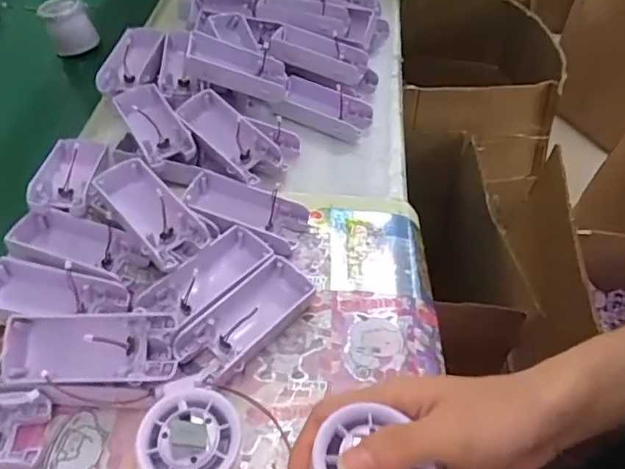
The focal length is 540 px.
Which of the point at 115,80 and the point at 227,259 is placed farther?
the point at 115,80

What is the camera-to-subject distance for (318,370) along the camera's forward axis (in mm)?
403

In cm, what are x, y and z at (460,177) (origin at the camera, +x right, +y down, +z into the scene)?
(23.5, -9.0, 84.7)

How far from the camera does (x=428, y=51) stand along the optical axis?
3.674 feet

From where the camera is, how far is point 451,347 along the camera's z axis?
0.755 metres

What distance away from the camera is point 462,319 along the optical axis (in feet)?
2.323

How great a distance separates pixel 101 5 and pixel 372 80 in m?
0.748

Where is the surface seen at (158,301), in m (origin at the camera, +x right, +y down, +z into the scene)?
(-0.118, 0.051, 0.419)

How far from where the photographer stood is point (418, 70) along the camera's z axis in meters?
1.175

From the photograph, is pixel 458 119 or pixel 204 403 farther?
pixel 458 119

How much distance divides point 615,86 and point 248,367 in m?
1.485

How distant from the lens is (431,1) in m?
0.986

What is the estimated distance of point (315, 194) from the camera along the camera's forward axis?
1.704 feet

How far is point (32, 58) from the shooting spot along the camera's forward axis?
819 millimetres

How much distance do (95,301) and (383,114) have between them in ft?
1.142

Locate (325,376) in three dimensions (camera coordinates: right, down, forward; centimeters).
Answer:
(1.0, 10.4, 40.1)

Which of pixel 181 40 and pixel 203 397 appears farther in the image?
pixel 181 40

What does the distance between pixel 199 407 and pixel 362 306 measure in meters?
0.158

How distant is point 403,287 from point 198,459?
0.219m

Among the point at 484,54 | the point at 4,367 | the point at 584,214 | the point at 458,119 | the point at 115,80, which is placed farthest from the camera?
the point at 584,214

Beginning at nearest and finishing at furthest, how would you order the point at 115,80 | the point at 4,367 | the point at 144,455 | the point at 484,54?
the point at 144,455
the point at 4,367
the point at 115,80
the point at 484,54

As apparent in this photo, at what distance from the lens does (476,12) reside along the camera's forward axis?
1.027 meters

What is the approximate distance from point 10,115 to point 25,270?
588 mm
